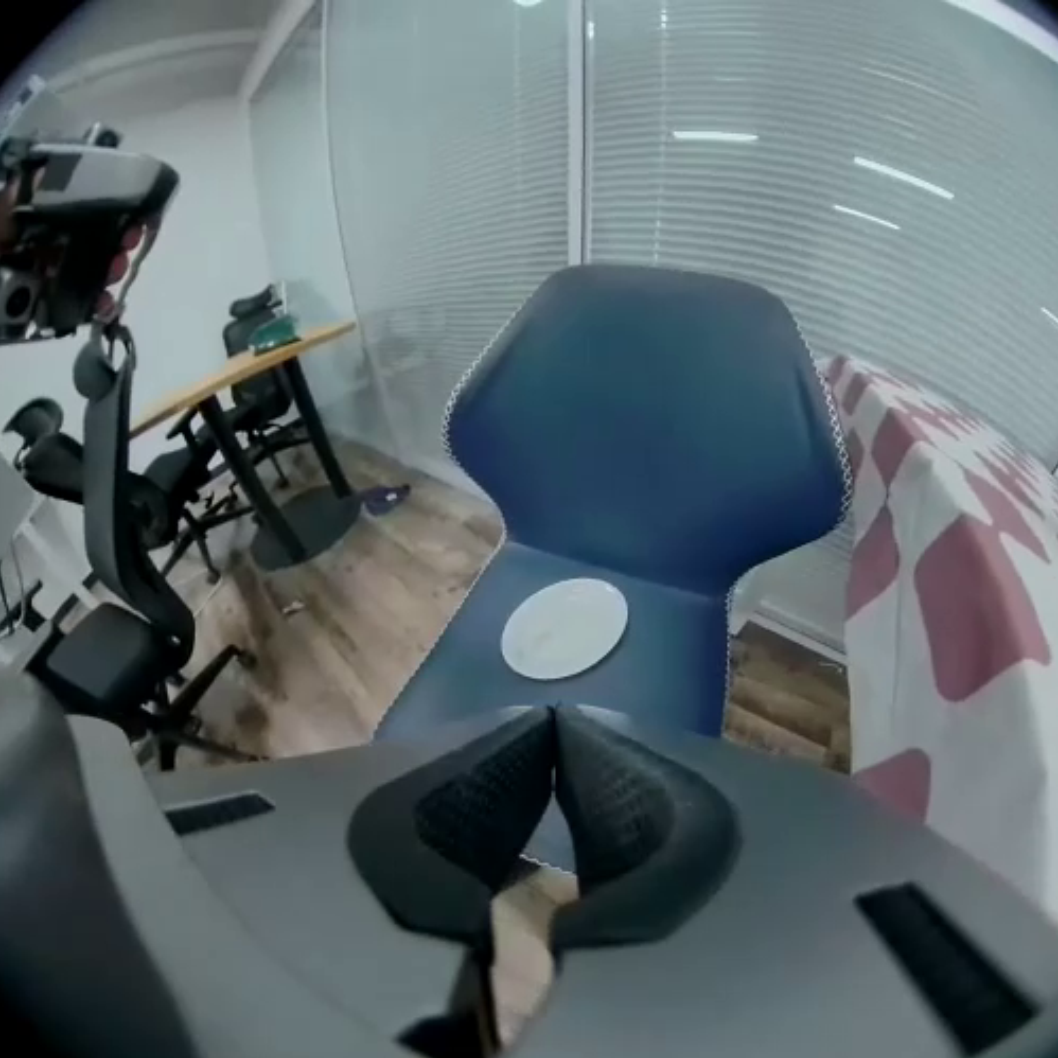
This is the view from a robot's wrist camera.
depth of the plate seen at <565, 630>: 429 mm.
the plate seen at <565, 630> physical width: 128 mm.
length estimate for the plate seen at <565, 630>: 182 mm.
